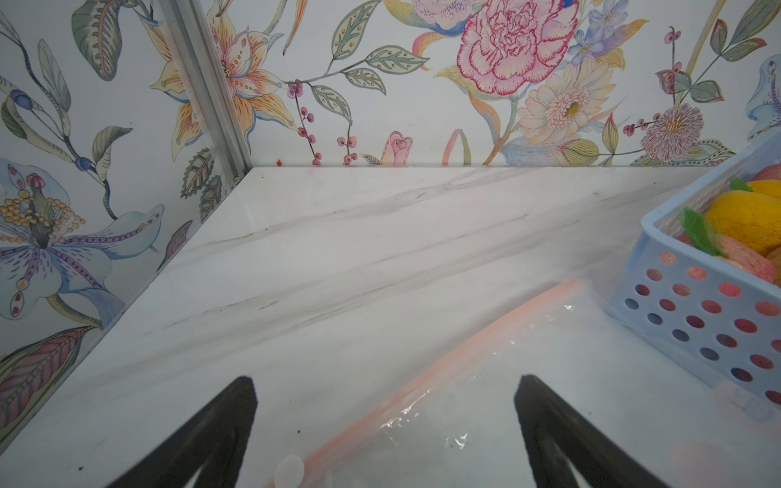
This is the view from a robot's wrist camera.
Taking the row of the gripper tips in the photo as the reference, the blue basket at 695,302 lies above it.
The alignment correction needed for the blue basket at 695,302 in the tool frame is 191 millimetres to the right and 22 millimetres down.
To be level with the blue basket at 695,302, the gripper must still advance 71 millimetres.
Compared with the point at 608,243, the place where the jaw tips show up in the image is lower.
